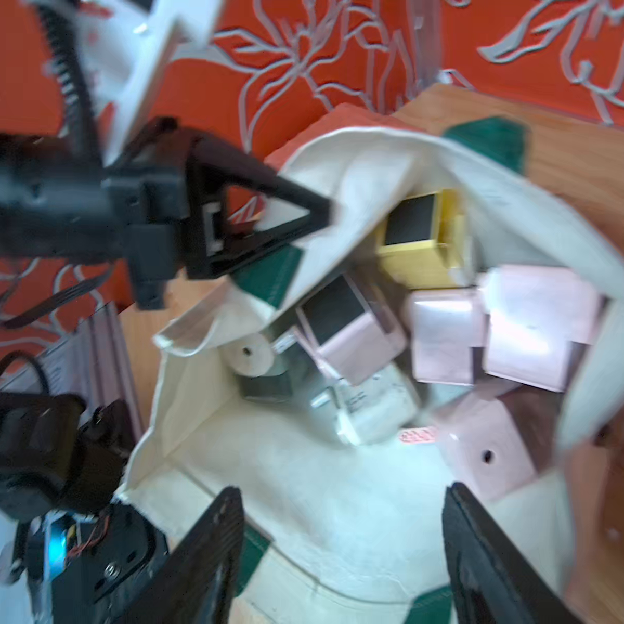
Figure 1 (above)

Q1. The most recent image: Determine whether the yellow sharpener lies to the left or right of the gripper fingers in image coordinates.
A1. right

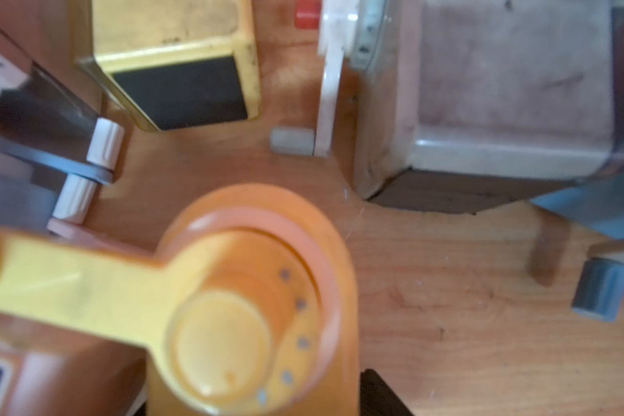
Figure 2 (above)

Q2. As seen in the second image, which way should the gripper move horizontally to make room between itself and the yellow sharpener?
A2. right

